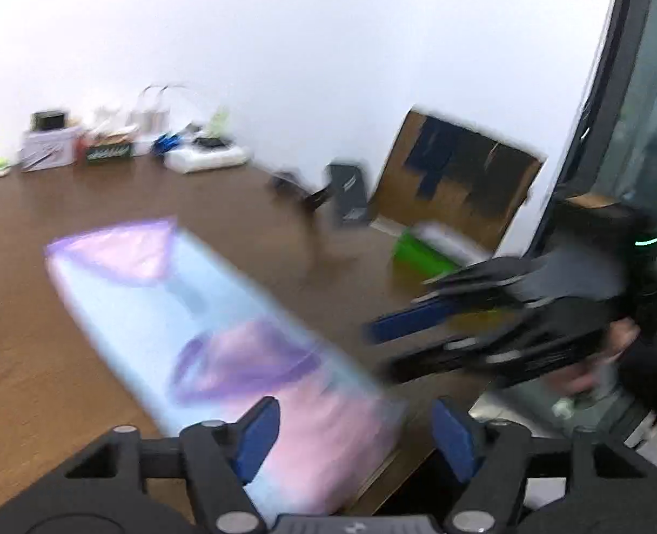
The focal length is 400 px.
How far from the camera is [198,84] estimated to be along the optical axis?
796 mm

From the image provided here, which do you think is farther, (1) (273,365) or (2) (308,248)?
(2) (308,248)

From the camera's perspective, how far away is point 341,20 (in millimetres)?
956

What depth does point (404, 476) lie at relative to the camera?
22.3 centimetres

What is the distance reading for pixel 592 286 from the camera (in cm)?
21.6

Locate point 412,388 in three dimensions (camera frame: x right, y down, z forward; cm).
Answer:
(6.5, 9.4, 30.0)

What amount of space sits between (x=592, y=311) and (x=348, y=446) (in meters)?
0.17

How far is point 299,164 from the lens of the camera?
43.98 inches

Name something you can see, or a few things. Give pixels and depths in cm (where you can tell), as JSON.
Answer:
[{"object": "brown wooden table", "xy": [7, 352]}, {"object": "cardboard", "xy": [461, 179], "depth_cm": 93.6}, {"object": "green roll", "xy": [423, 255], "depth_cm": 50.3}]

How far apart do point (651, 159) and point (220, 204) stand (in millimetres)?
1632

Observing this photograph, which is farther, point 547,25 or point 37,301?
point 547,25

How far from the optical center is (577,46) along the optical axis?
36.43 inches

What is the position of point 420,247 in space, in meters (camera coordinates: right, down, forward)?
(0.117, -0.025, 0.506)

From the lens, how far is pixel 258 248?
45.2cm

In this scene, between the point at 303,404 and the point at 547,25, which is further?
the point at 547,25

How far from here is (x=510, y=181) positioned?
2.875ft

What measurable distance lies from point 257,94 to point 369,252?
2.010 ft

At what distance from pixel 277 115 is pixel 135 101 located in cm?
38.4
